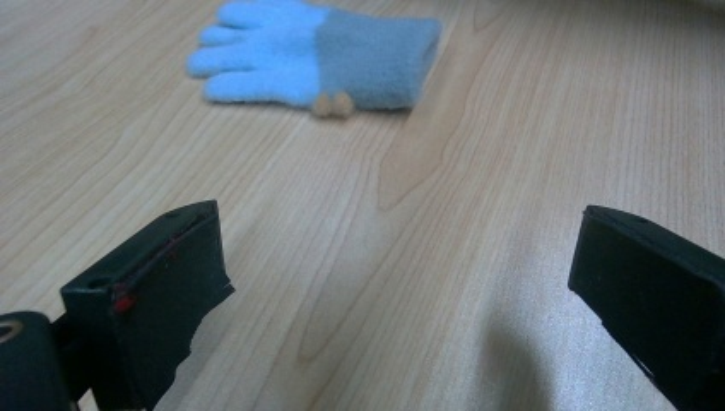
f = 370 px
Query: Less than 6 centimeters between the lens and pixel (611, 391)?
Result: no
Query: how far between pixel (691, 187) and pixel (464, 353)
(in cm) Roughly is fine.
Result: about 11 centimeters
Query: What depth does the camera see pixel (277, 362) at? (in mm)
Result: about 112 millimeters
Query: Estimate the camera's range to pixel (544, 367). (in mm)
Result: about 106 millimeters
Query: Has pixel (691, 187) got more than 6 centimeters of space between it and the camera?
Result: yes
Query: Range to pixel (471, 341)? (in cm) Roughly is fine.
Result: about 11 centimeters
